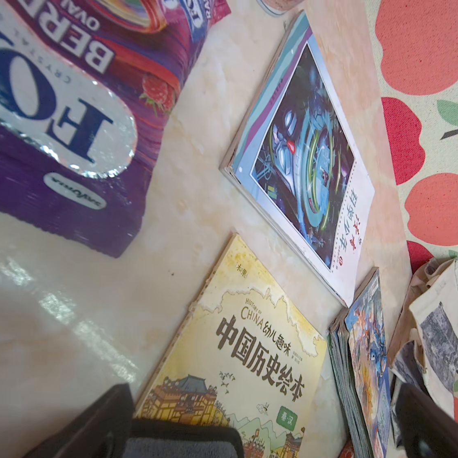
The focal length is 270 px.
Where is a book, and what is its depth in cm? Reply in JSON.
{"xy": [291, 161], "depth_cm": 25.9}
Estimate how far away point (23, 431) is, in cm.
11.5
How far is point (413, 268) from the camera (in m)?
0.712
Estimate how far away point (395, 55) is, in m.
0.463
